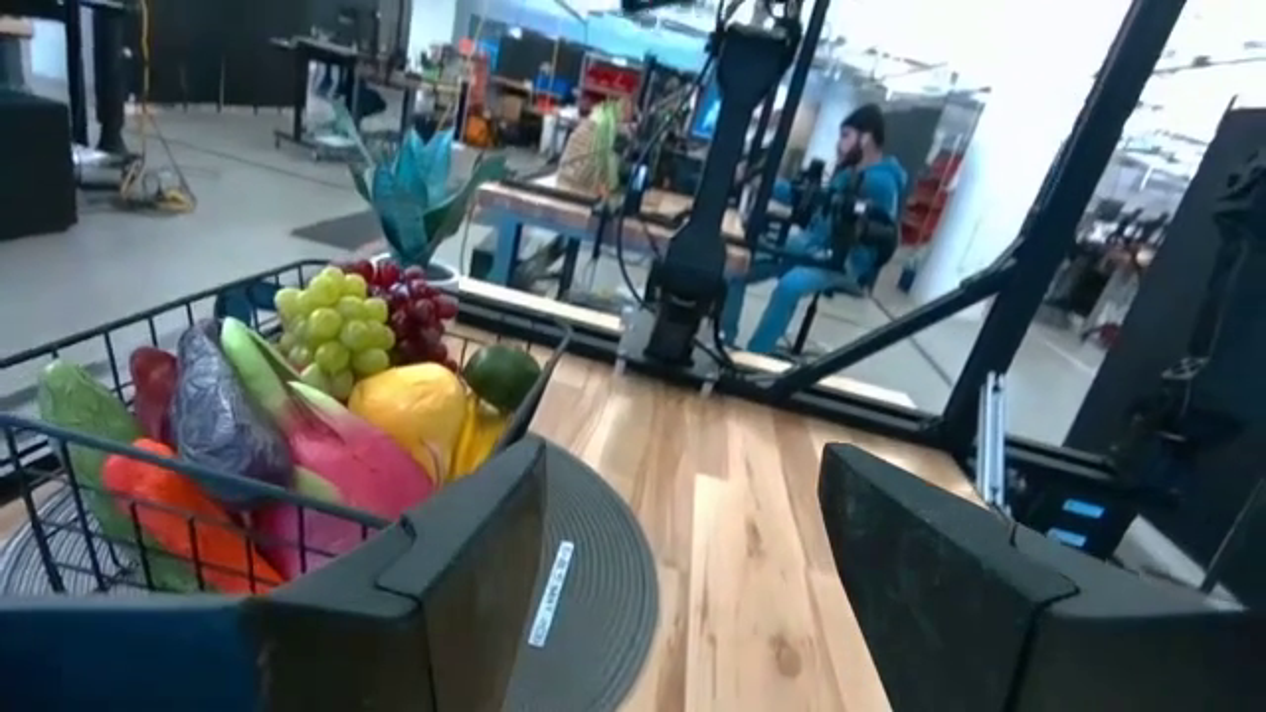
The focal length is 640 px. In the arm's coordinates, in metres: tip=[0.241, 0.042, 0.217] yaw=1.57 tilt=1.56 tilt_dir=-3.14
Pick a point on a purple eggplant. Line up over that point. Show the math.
Purple eggplant: pixel (208, 404)
Going straight down, the gripper lands: below the picture
Error right in the picture ≈ -0.180 m
Error up in the picture ≈ 0.157 m
Picture right, in the arm's axes = (cos(yaw), sin(yaw)) = (cos(1.57), sin(1.57)) = (0.001, 1.000)
Picture up, in the arm's axes = (-sin(yaw), cos(yaw)) = (-1.000, 0.001)
Move = error right · picture right + error up · picture up = -0.180 · (0.001, 1.000) + 0.157 · (-1.000, 0.001) = (-0.157, -0.180) m
Goal = tip + move = (0.241, 0.042) + (-0.157, -0.180) = (0.084, -0.138) m
Distance to move = √((-0.157)² + (-0.180)²) = 0.239 m
Lined up before the move (within 0.02 m)? 0.239 ≥ 0.02, so no
